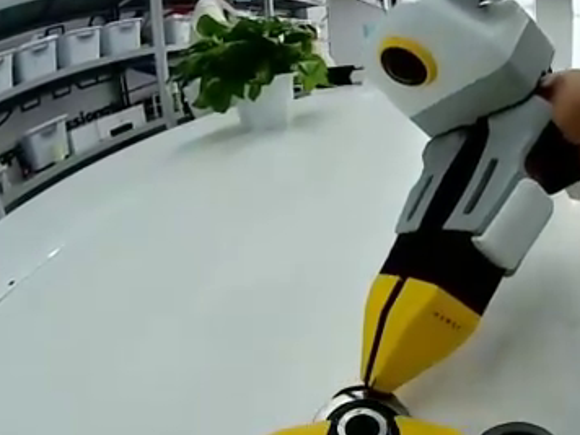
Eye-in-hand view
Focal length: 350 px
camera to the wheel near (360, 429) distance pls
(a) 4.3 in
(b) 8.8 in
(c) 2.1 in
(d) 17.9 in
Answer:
a
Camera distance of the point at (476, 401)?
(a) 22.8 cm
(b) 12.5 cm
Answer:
b
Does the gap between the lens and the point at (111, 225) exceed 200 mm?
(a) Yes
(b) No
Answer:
a
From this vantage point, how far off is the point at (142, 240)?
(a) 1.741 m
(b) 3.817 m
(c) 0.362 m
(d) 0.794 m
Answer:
c
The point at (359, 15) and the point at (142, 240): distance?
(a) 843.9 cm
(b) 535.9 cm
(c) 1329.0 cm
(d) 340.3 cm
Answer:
b
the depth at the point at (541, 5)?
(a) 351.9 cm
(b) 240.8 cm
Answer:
a
